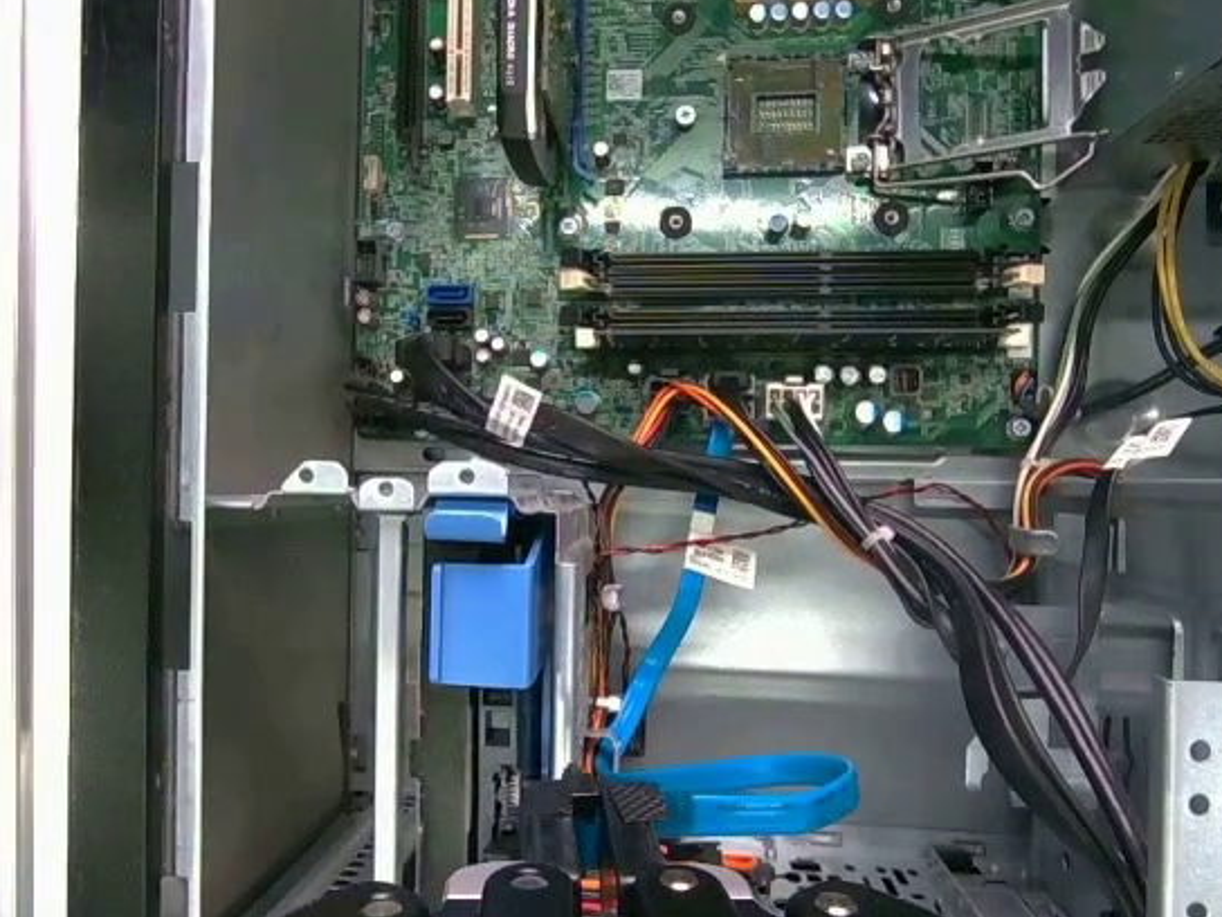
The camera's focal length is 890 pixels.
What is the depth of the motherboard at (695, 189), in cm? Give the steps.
Actual size ≈ 24.7 cm
Endpoints: (360, 189), (1045, 189)
Size in pixels = 1045 − 360 = 685 px
Distance from the camera = focal length × actual size / size in pixels = 890 × 24.7 / 685 = 32.1 cm
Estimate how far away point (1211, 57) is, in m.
0.225
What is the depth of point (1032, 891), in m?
0.302
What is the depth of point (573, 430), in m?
0.262
